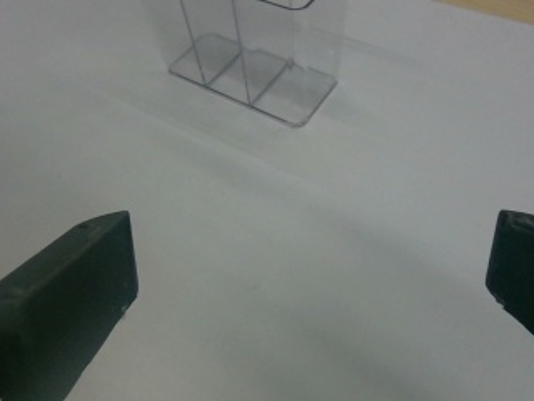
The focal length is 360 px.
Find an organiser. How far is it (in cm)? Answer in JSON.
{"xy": [261, 55], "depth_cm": 21.2}
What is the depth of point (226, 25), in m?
0.209
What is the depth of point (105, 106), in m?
0.272
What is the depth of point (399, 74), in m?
0.273
